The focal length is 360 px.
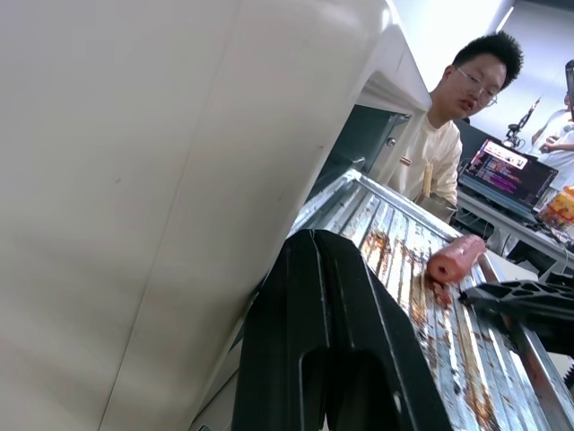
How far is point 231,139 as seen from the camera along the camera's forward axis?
63 millimetres

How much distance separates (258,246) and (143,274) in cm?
2.6

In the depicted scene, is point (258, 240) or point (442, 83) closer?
point (258, 240)

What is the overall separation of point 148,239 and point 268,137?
3.2 cm

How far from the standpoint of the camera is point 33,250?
8.0cm

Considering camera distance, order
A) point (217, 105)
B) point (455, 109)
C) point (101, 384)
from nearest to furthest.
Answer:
point (217, 105), point (101, 384), point (455, 109)

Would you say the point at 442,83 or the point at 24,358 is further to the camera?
the point at 442,83

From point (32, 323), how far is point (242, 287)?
58 mm

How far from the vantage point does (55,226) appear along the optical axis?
0.251ft

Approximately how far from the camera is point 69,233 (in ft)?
0.249

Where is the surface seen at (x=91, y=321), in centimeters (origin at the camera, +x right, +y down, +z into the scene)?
(-4.6, 2.5, 8.4)

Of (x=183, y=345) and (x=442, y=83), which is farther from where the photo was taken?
(x=442, y=83)

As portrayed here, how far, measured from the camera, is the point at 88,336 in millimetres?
86

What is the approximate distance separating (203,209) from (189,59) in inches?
1.04

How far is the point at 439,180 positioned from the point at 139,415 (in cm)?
103.8

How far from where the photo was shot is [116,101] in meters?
0.066

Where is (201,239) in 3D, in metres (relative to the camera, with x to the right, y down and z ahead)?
(-0.016, 0.004, 0.069)

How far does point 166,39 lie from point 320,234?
0.048 metres

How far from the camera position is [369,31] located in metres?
0.061

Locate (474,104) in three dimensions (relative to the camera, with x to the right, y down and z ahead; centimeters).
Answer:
(48.7, -28.8, 90.2)

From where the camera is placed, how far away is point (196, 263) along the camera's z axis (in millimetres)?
71

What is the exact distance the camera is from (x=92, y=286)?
0.261ft

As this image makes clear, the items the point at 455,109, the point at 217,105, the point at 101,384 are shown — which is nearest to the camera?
the point at 217,105
